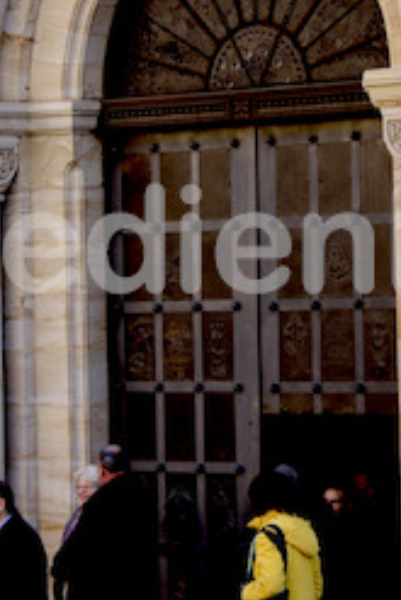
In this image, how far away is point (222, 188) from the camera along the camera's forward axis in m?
12.8

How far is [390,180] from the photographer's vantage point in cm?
1217

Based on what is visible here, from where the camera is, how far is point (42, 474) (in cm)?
1315

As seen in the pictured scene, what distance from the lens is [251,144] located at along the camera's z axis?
41.5 ft

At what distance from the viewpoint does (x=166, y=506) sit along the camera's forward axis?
12.9m

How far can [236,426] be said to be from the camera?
41.5ft

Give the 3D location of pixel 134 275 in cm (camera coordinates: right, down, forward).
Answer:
(-34, -12, 1310)

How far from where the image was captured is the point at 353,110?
12.3 m

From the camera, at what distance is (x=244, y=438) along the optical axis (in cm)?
1263

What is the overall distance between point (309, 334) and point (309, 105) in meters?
1.11

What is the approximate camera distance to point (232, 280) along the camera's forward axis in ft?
41.7

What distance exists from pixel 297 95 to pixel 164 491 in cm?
212

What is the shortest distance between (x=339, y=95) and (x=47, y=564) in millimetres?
2695

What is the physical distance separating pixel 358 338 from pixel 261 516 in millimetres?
1729

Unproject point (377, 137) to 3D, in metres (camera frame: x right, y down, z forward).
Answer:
(0.85, -0.78, 12.25)

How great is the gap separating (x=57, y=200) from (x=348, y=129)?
1.67m

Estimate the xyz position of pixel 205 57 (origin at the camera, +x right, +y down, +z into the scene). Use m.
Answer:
(0.02, -1.23, 12.88)

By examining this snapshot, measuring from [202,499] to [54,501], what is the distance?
83 cm
